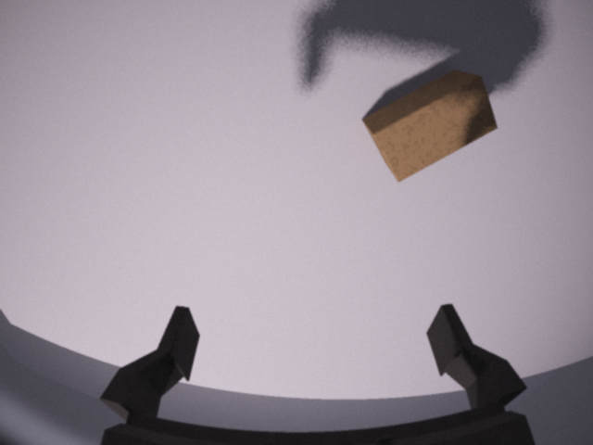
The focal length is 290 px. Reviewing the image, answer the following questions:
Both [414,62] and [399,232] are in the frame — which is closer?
[414,62]

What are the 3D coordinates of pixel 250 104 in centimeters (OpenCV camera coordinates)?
(-3.3, -8.4, 19.6)

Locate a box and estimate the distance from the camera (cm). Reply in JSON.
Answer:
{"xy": [431, 122], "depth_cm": 16.3}

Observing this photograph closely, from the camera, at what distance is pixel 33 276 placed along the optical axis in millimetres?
311

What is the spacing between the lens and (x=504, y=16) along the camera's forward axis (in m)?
0.14

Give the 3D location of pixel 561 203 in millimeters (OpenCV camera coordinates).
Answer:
(298, -21, 234)

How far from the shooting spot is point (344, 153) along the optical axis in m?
0.22

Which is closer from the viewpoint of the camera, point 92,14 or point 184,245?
point 92,14

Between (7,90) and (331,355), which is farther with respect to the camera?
(331,355)

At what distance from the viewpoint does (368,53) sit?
0.570 feet

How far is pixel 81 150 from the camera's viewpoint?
8.28 inches

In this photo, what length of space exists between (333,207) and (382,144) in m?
0.08

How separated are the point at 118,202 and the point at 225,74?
0.514ft

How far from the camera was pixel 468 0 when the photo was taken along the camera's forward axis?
143 millimetres

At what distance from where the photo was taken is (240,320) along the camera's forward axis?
33.0cm

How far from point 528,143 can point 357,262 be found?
20.3cm

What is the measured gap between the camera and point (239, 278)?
29.0cm

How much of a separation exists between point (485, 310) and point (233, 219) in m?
0.34
